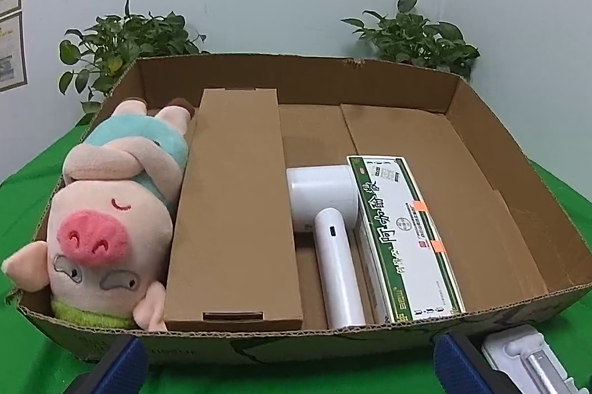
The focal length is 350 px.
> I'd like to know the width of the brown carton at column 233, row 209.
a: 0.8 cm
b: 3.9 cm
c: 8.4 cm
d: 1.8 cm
c
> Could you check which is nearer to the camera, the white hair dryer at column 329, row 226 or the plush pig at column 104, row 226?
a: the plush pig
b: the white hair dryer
a
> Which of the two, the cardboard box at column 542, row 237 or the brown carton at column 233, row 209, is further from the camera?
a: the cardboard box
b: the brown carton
a
